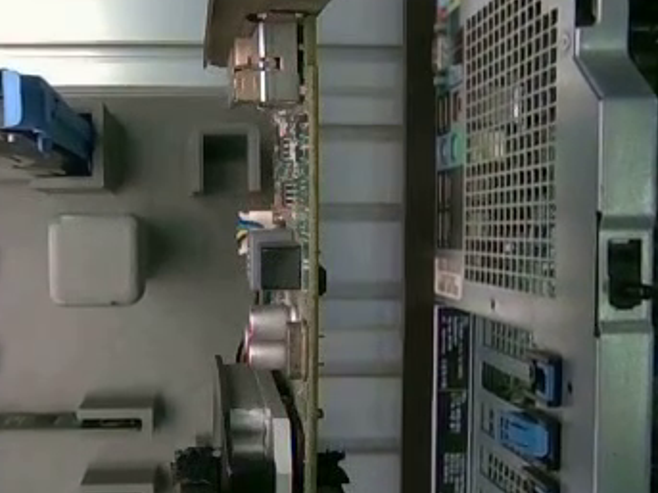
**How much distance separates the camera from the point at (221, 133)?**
Depth: 336 mm.

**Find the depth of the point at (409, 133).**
375 mm, roughly.

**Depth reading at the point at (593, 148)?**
That's 229 mm.

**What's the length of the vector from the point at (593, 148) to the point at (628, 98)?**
My estimate is 16 mm.

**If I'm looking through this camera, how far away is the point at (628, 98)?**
Approximately 226 mm.

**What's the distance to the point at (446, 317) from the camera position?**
Roughly 379 mm.

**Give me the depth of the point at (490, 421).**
The camera is 364 mm from the point at (490, 421).

